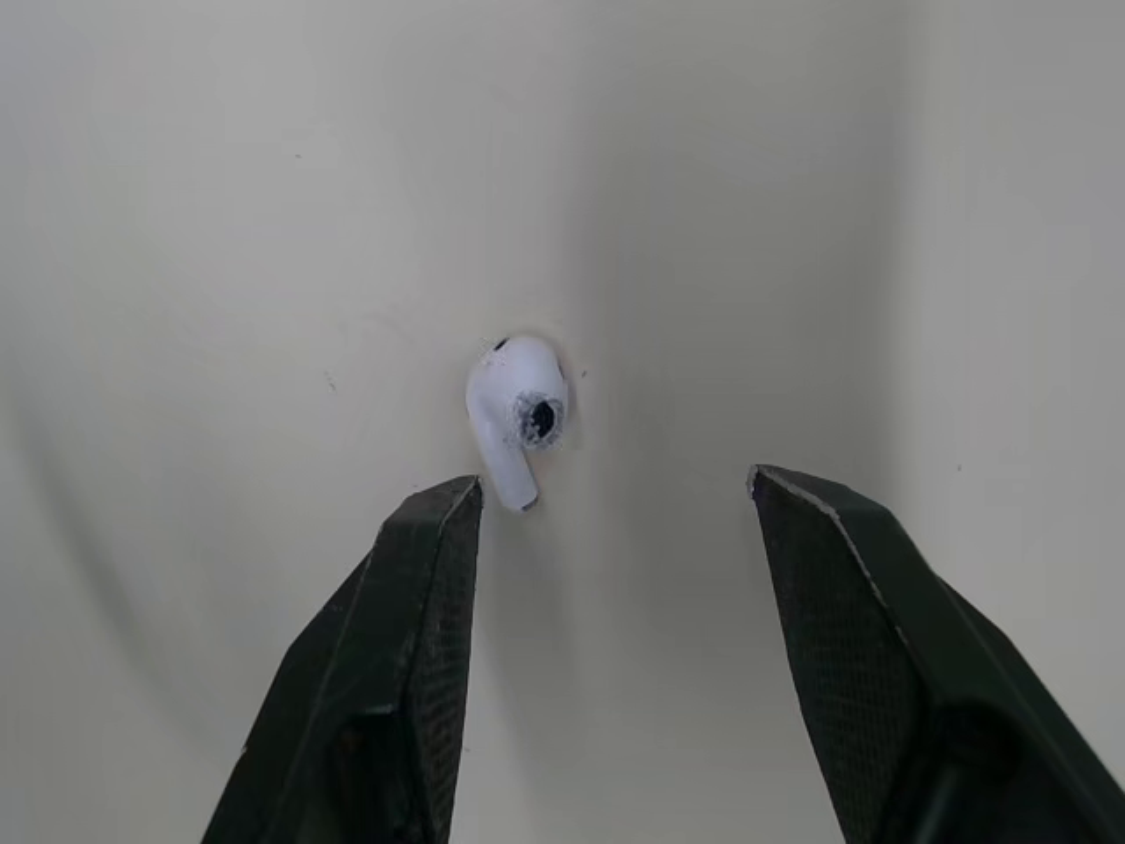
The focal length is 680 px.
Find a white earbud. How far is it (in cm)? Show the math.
Location: (517, 391)
Edges: (516, 336), (516, 510)
Size in pixels = 510 - 336 = 174 px
True size ≈ 3.1 cm
Distance = focal length · true size / size in pixels = 680 · 3.1 / 174 = 12.1 cm
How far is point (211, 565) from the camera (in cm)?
13.1
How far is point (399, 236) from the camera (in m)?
0.11
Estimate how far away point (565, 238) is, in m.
0.11
